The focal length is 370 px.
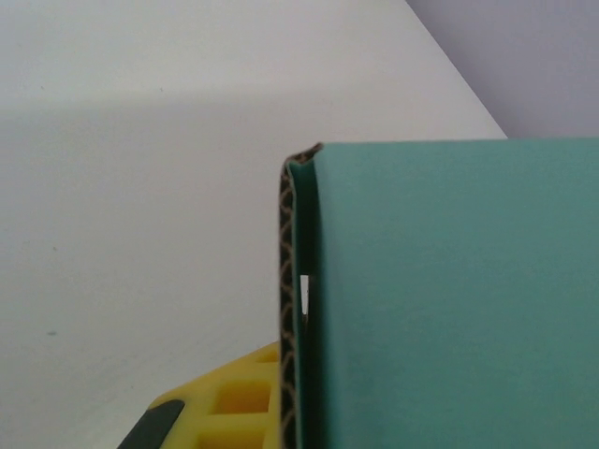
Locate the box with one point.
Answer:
(449, 299)

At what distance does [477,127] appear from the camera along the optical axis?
0.527 m

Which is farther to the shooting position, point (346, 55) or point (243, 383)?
point (346, 55)

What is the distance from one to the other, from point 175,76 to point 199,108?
27mm

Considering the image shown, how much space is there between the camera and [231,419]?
0.192ft

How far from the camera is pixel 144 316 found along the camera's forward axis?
0.155m

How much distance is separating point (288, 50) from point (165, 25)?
0.373 ft

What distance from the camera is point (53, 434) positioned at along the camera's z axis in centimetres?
12.2

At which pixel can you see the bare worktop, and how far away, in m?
[141,187], 0.182 m

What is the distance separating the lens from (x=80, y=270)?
5.87 inches

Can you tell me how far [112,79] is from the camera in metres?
0.202

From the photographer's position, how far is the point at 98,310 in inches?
5.75

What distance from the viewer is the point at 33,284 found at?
0.138 meters

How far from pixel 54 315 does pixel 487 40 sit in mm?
679

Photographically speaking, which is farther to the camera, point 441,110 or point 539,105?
point 539,105

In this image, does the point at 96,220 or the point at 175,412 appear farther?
the point at 96,220

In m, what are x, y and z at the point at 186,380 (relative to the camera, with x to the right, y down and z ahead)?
(-0.046, 0.065, 0.152)

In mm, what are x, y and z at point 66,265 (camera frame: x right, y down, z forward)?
(-93, 16, 147)
